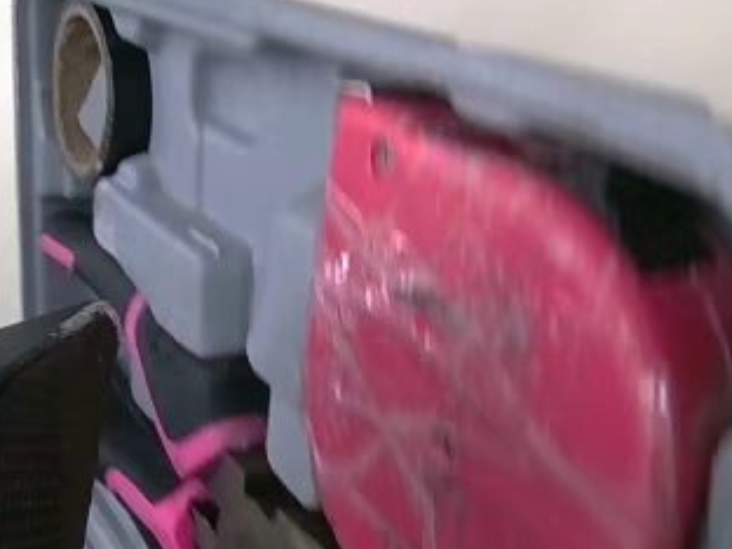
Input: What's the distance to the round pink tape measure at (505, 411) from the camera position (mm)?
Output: Close to 77 mm.
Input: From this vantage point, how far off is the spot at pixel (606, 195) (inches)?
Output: 2.8 in from the camera.
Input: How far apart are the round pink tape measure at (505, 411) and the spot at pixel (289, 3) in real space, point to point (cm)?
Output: ~5.7 cm
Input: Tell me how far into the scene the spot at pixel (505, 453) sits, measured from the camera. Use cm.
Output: Maybe 7.7 cm.
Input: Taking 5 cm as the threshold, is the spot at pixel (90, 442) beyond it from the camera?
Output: yes
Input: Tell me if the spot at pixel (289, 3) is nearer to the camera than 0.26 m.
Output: yes
